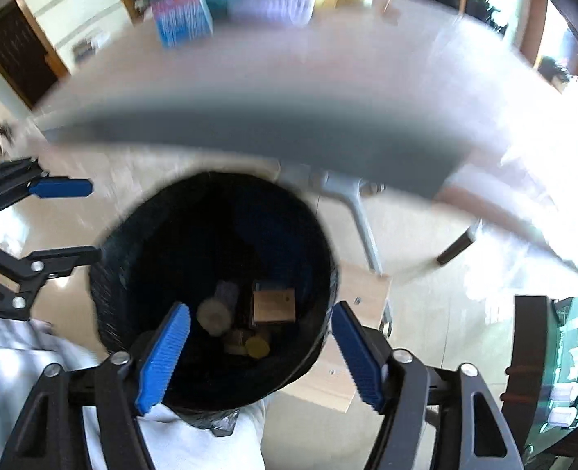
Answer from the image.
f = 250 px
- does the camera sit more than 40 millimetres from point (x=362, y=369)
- yes
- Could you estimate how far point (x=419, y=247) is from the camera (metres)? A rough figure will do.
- 0.89 metres
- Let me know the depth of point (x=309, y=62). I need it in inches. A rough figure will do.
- 4 inches
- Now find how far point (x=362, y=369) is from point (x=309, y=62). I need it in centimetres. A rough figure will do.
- 15 centimetres
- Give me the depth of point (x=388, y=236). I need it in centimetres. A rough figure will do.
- 91 centimetres
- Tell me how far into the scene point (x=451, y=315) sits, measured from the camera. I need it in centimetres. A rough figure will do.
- 78 centimetres
